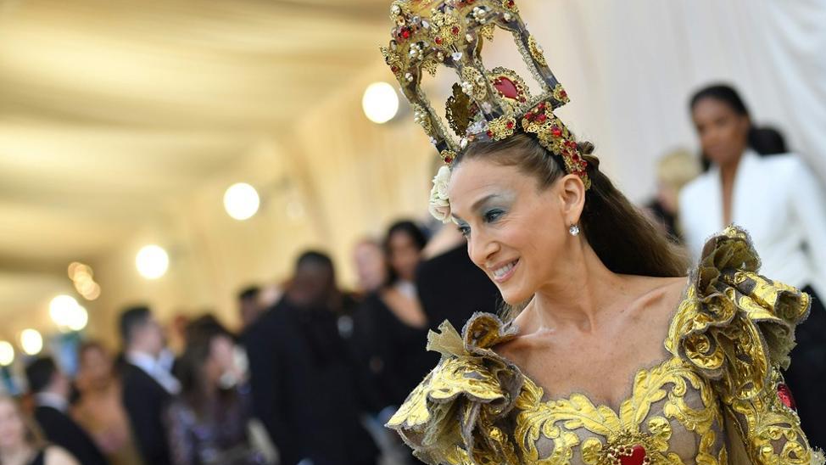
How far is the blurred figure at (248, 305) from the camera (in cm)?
904.7
